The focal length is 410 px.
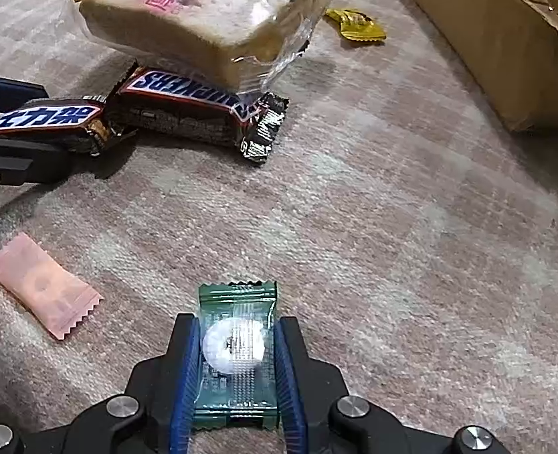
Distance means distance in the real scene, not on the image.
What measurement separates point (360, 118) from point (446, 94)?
57 millimetres

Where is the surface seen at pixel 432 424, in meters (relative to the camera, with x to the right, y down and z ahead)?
(0.048, 0.060, 0.110)

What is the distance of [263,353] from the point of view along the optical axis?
117 millimetres

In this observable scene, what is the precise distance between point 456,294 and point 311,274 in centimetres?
5.3

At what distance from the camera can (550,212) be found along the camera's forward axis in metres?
0.155

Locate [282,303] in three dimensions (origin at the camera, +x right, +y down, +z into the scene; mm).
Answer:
(1, 25, 133)

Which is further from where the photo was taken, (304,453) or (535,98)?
(535,98)

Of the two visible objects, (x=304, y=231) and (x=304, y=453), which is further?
(x=304, y=231)

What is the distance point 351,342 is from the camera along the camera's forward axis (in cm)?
12.6

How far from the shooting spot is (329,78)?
202mm

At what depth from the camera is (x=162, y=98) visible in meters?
0.160

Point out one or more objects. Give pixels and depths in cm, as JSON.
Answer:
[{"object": "open cardboard box", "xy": [529, 22], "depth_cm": 13.7}, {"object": "pink sachet", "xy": [45, 285], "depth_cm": 12.9}, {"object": "green wrapped mint candy", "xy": [237, 356], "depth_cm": 11.6}, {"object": "yellow candy", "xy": [353, 24], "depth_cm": 21.9}]

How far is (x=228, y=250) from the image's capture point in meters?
0.144

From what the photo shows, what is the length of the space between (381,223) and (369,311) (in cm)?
3.5

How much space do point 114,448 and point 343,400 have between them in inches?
1.81

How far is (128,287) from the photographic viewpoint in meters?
0.135

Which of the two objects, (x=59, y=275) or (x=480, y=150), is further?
(x=480, y=150)

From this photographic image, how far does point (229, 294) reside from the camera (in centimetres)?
13.1
